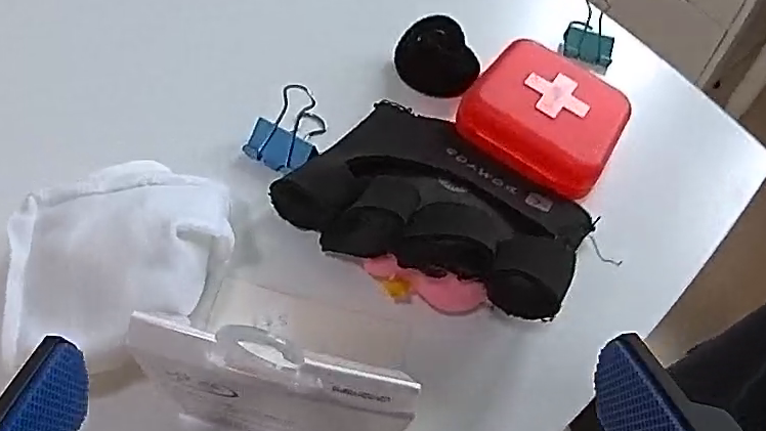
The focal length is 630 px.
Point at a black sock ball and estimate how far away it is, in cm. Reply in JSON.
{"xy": [437, 52], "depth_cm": 26.1}
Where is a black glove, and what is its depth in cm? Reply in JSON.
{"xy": [437, 211], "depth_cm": 19.5}
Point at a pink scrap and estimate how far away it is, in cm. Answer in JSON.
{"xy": [422, 283], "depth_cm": 19.8}
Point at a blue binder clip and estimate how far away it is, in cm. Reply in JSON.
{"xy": [279, 134], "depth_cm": 23.5}
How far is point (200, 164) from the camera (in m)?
0.236
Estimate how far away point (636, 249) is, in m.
0.230
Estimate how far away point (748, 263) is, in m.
0.817
